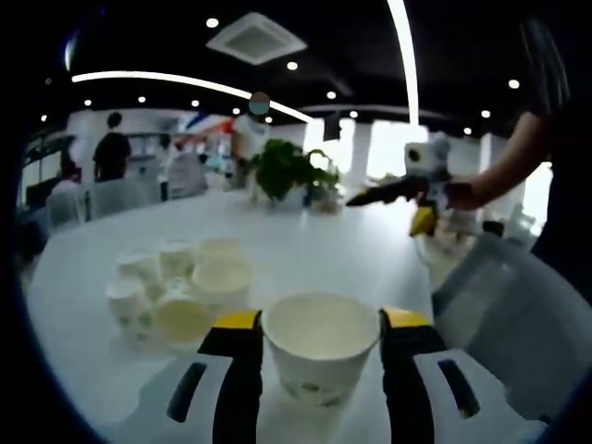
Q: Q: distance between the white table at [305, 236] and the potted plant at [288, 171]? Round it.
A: 0.32 meters
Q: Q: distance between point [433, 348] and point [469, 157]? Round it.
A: 5.68 meters
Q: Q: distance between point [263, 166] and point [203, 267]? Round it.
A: 0.65 meters
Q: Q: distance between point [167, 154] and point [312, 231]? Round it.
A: 4.70 meters
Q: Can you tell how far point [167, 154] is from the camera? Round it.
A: 3.38 meters
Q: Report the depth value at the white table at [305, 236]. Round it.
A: 0.59 meters
